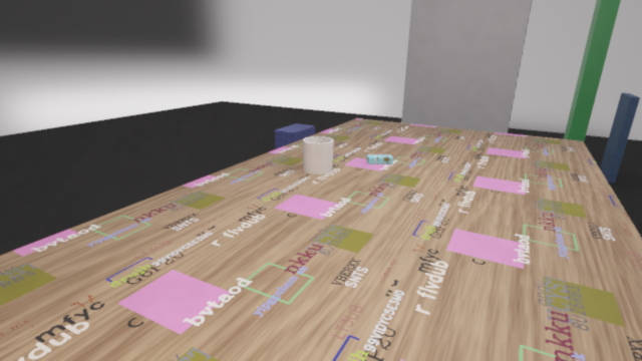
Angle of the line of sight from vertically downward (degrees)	70
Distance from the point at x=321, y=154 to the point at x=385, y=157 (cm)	19.8
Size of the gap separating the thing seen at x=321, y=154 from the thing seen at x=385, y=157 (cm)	10.8
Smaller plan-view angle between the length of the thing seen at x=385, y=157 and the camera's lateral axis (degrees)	3
